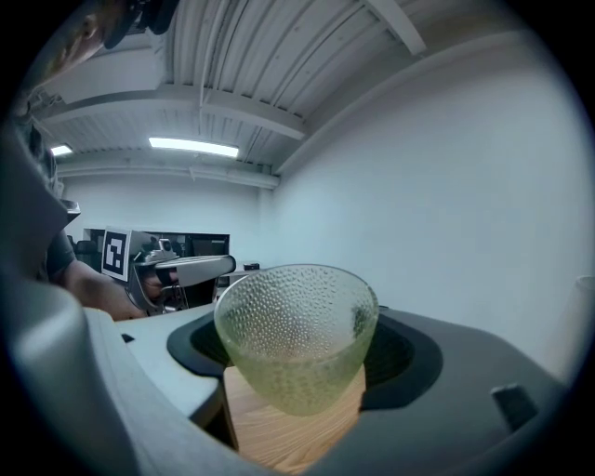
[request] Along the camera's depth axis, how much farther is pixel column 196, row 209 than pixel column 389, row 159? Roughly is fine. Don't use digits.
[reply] One hundred fifty-five centimetres.
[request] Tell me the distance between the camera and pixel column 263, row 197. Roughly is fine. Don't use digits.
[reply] Two hundred seventy-four centimetres.
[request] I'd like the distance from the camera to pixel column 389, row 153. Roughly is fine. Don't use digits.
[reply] Eighty-three centimetres.
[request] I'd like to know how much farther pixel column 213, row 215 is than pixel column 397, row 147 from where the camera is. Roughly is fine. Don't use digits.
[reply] One hundred seventy-eight centimetres.
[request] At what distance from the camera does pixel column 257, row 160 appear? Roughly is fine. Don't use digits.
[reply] Two hundred sixty-one centimetres.
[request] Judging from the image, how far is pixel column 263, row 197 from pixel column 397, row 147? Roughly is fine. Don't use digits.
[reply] Two hundred forty centimetres.
